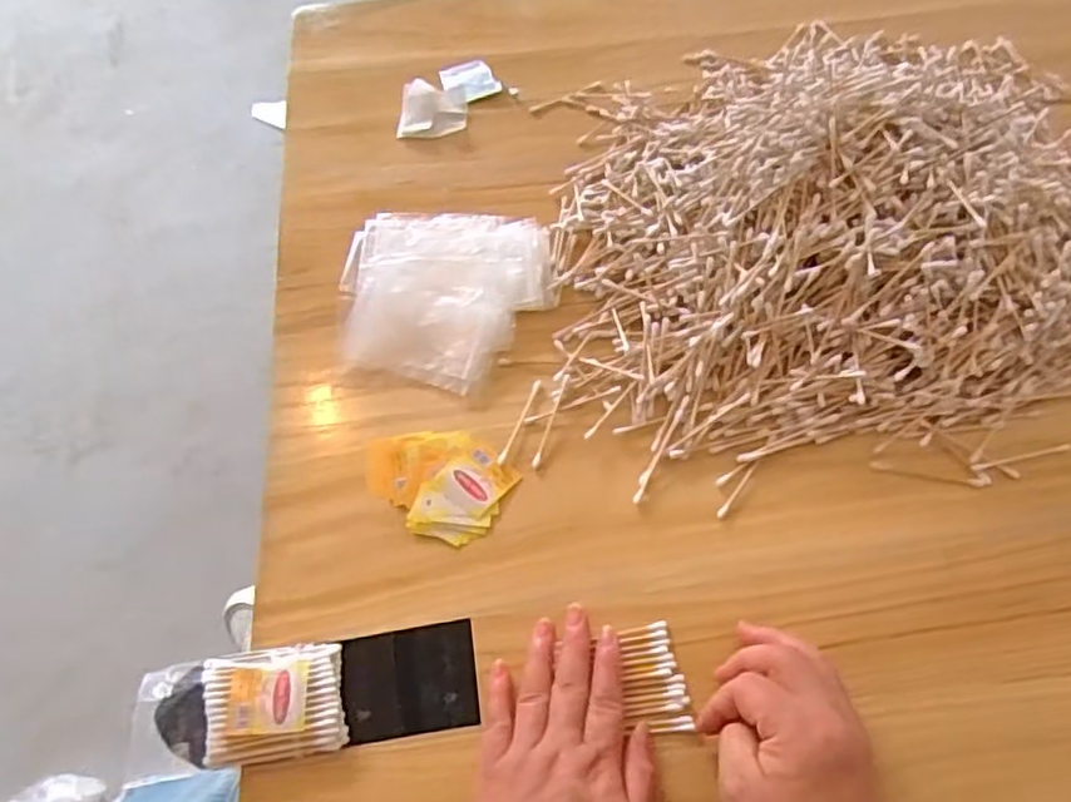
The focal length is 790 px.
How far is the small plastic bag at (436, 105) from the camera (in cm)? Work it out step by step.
Opposite edges: (400, 108), (468, 108)
Real size ≈ 6.1 cm
Size in the image = 468 − 400 = 68 px
Distance = focal length × real size / size in the image = 790 × 6.1 / 68 = 70.9 cm
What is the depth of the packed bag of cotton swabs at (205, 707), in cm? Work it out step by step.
Opposite edges: (132, 732), (340, 694)
Real size ≈ 12.1 cm
Size in the image = √((340 − 132)² + (732 − 694)²) = 211 px
Distance = focal length × real size / size in the image = 790 × 12.1 / 211 = 45.3 cm
